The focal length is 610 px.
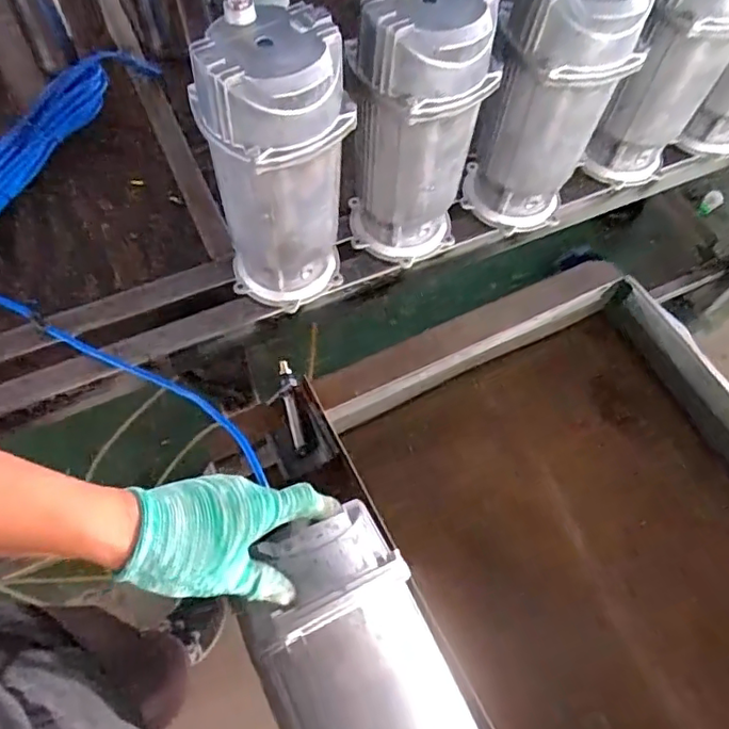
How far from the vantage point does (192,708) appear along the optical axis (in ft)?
3.942

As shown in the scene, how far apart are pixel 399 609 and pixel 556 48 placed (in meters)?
0.512

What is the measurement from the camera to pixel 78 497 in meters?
0.380

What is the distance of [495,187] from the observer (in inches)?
29.74

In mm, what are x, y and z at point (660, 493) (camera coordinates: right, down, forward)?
(369, 161, 779)

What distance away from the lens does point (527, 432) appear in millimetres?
816

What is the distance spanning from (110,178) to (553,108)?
56.3 centimetres

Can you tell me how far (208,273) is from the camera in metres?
0.730

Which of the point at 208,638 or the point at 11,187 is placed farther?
the point at 208,638

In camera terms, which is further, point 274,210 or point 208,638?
point 208,638

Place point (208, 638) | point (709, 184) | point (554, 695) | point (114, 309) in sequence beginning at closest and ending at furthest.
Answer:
point (114, 309) → point (554, 695) → point (208, 638) → point (709, 184)

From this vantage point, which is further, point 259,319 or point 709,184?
point 709,184

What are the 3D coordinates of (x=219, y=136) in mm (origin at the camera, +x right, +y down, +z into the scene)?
(-125, -195, 508)

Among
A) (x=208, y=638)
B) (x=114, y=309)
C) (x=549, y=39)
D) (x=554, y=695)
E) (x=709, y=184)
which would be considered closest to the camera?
(x=549, y=39)

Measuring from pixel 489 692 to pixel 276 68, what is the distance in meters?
0.764

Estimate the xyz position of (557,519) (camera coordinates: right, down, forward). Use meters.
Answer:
(0.252, 0.202, 0.811)

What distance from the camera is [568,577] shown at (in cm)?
80.4

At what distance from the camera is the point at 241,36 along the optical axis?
0.481 m

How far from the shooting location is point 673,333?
767 mm

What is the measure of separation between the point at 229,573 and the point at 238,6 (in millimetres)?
444

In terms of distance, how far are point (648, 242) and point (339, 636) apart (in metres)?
1.536

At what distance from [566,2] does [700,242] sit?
1274mm

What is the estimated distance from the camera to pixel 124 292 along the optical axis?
0.711m
